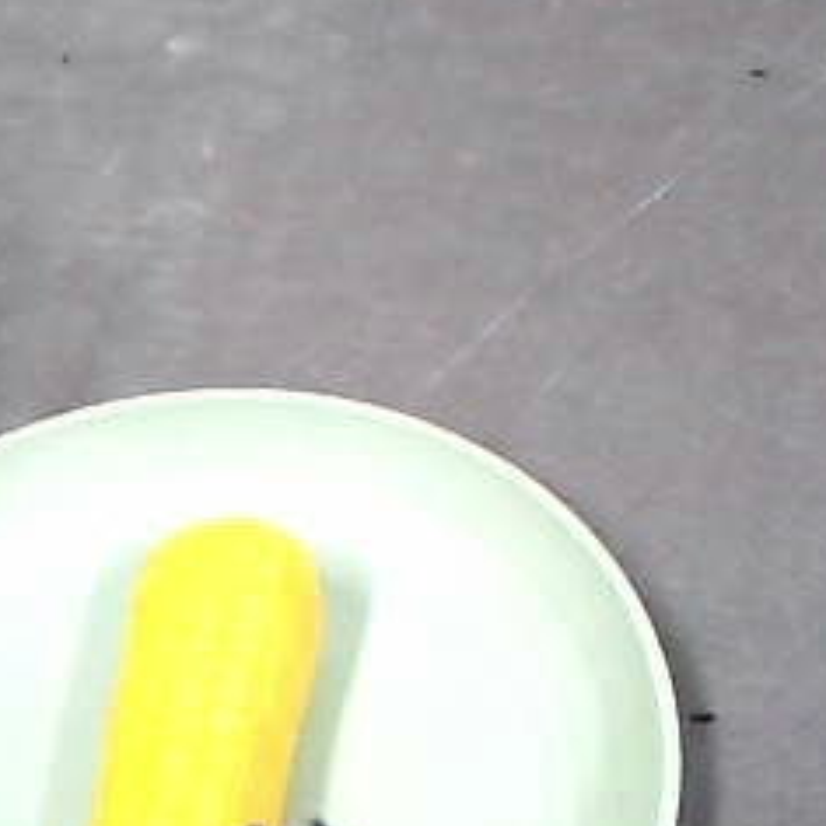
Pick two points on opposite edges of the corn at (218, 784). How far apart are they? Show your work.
Actual size ≈ 3.9 cm
Opposite edges: (100, 759), (288, 799)
Apparent size = √((288 − 100)² + (799 − 759)²) = 192 px
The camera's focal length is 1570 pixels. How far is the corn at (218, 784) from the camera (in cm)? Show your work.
Depth = focal length × actual size / apparent size = 1570 × 3.9 / 192 = 31.9 cm
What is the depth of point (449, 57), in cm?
51.2
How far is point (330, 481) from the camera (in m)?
0.374
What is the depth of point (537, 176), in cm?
46.6
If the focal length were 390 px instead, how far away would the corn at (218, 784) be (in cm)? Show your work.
Depth = focal length × actual size / apparent size = 390 × 3.9 / 192 = 7.9 cm
